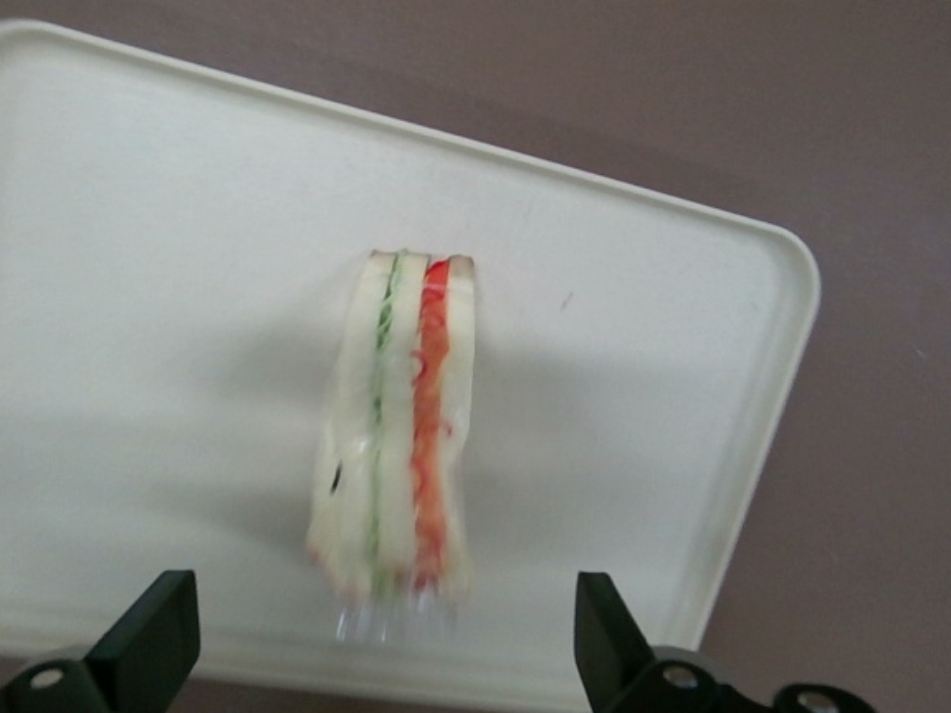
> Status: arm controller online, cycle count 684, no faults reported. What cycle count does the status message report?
684 cycles
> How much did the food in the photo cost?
The photo can't tell me that.
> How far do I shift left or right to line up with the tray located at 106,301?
left: 5.0 inches
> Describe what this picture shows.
A wrapped sandwich with green and red fillings lies on a pale tray, with two dark gripper fingers at the bottom edge of the view.
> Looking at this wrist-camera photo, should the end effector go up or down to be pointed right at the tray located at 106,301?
up
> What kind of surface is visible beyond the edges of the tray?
It is a plain brownish surface.
